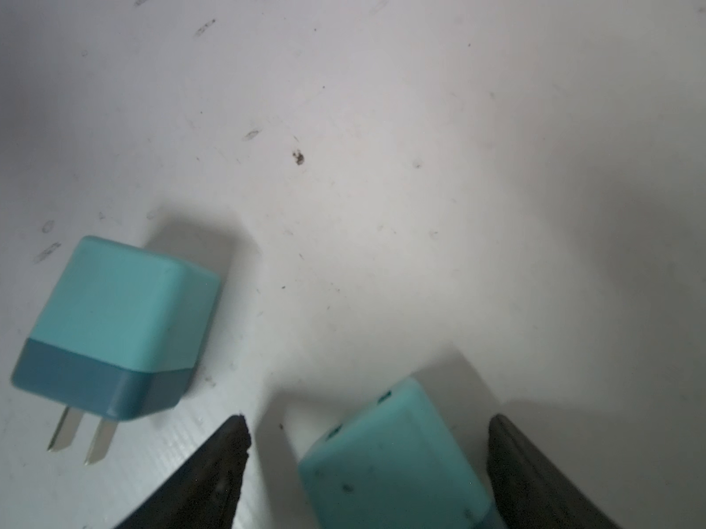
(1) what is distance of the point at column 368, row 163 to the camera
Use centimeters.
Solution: 12.0 cm.
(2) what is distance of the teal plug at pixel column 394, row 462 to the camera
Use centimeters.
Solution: 7.5 cm.
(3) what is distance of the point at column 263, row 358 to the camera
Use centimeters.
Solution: 10.9 cm.
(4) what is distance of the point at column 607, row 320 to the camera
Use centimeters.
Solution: 10.0 cm.
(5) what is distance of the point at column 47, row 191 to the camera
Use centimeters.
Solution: 13.2 cm.
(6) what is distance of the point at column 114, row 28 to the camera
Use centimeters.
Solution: 14.9 cm.
